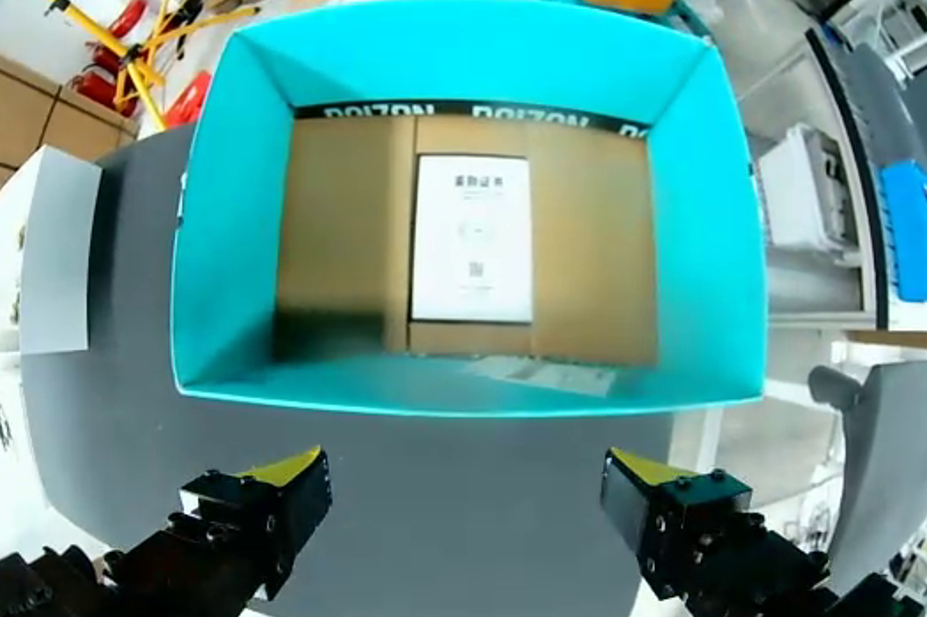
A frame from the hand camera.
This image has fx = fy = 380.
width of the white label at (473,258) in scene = 10.9 cm
